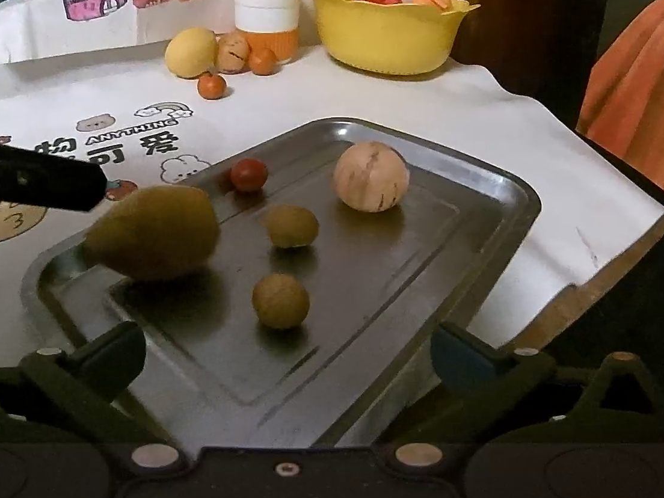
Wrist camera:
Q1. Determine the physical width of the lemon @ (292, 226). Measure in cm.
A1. ~3 centimeters

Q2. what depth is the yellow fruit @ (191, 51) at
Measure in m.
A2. ~0.46 meters

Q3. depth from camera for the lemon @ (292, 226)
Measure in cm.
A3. ~25 centimeters

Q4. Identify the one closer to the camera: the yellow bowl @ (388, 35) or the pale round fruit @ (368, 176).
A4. the pale round fruit

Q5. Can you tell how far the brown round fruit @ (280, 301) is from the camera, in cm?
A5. ~20 centimeters

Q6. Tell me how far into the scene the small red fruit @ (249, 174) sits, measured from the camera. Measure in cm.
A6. ~30 centimeters

